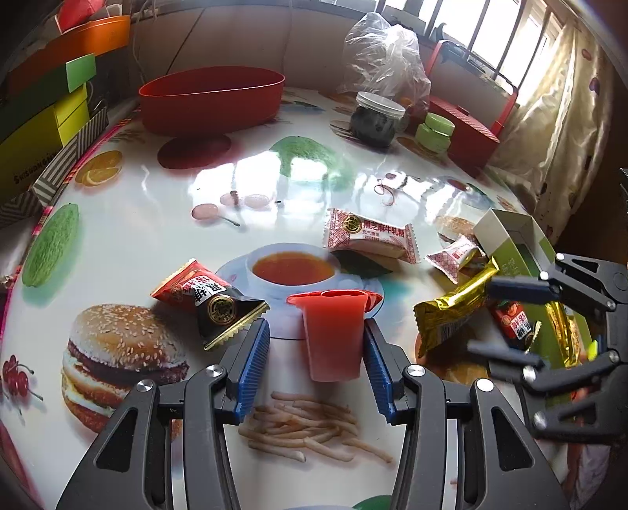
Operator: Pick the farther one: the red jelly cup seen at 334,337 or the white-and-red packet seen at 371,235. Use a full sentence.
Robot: Between the red jelly cup seen at 334,337 and the white-and-red packet seen at 371,235, the one lying at greater depth is the white-and-red packet.
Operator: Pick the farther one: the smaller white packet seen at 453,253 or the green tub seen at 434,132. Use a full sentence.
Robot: Between the smaller white packet seen at 453,253 and the green tub seen at 434,132, the one lying at greater depth is the green tub.
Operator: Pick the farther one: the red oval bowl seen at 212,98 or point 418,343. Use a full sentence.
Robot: Between the red oval bowl seen at 212,98 and point 418,343, the one lying at greater depth is the red oval bowl seen at 212,98.
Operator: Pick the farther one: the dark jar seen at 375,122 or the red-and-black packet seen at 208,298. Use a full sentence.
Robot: Between the dark jar seen at 375,122 and the red-and-black packet seen at 208,298, the one lying at greater depth is the dark jar.
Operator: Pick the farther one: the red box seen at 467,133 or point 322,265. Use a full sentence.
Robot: Between the red box seen at 467,133 and point 322,265, the one lying at greater depth is the red box seen at 467,133.
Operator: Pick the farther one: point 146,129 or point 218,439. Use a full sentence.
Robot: Between point 146,129 and point 218,439, the one lying at greater depth is point 146,129.
